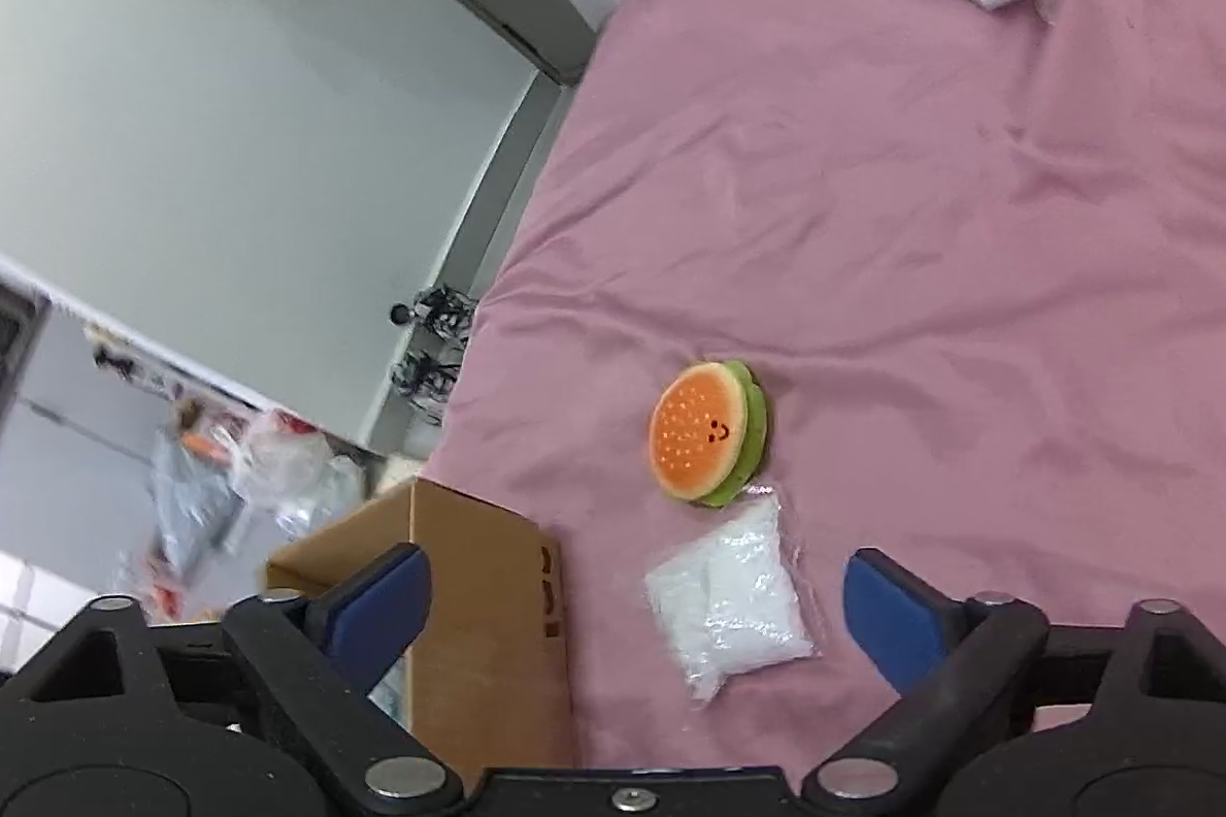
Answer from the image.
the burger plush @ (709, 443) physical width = 55 mm
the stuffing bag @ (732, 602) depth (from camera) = 286 mm
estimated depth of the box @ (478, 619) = 324 mm
